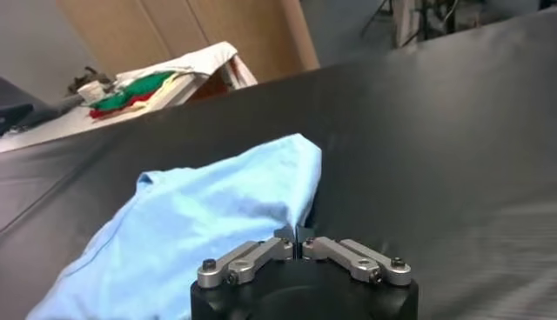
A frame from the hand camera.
Q1. In terms of distance from the camera, does the spot at x=297, y=214 exceed the spot at x=533, y=39? True or false?
A1. false

Q2. In terms of distance from the camera, does the spot at x=203, y=245 exceed the spot at x=528, y=229? True or false?
A2. true

Q3. In terms of distance from the camera, does the spot at x=24, y=26 exceed the spot at x=415, y=173? True or false?
A3. true

Q4. depth of the spot at x=432, y=47
(in cm)
A4. 44.1 centimetres

Q5. How far is the spot at x=24, y=26 from the spot at x=415, y=173 in cm?
A5. 395.3 centimetres

